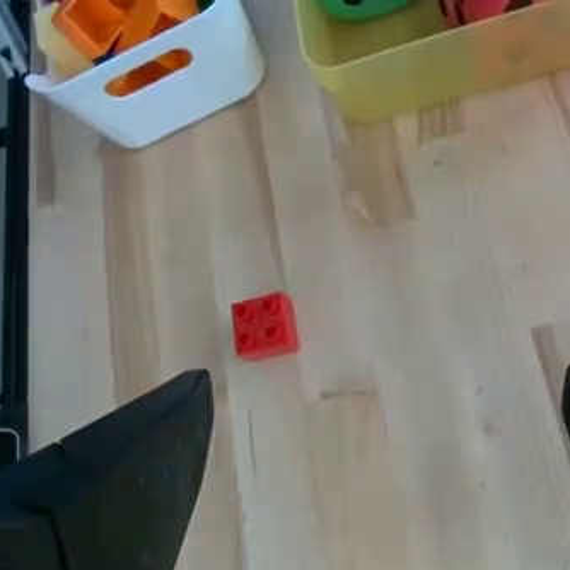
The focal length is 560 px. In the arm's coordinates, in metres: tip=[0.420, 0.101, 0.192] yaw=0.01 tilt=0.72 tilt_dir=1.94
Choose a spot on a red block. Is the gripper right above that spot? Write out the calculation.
Red block: pixel (263, 325)
Where the gripper would land: (481, 451)
Gap right in the picture ≈ -0.114 m
Gap up in the picture ≈ 0.071 m
Picture right, in the arm's axes = (cos(yaw), sin(yaw)) = (cos(0.01), sin(0.01)) = (1.000, 0.010)
Picture up, in the arm's axes = (-sin(yaw), cos(yaw)) = (-0.010, 1.000)
Move = gap right × picture right + gap up × picture up = -0.114 × (1.000, 0.010) + 0.071 × (-0.010, 1.000) = (-0.115, 0.070) m
New position = tip + move = (0.420, 0.101) + (-0.115, 0.070) = (0.305, 0.171) m
Length of the move = √((-0.115)² + 0.070²) = 0.135 m
Lined up (within 0.02 m)? 0.135 ≥ 0.02, so no
